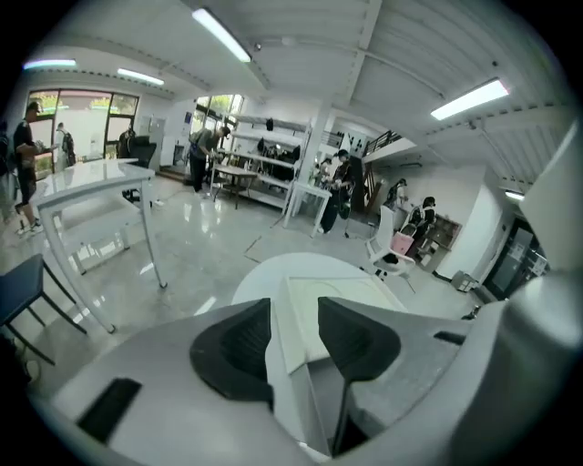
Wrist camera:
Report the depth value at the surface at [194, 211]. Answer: 196.1 cm
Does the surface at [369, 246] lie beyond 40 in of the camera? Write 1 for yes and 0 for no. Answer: 1
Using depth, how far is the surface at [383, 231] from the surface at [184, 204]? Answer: 304.4 cm
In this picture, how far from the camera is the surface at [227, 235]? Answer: 168.0 cm
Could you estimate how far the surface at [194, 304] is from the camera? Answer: 80.6 cm
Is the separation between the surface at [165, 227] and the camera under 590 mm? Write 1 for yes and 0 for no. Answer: 0
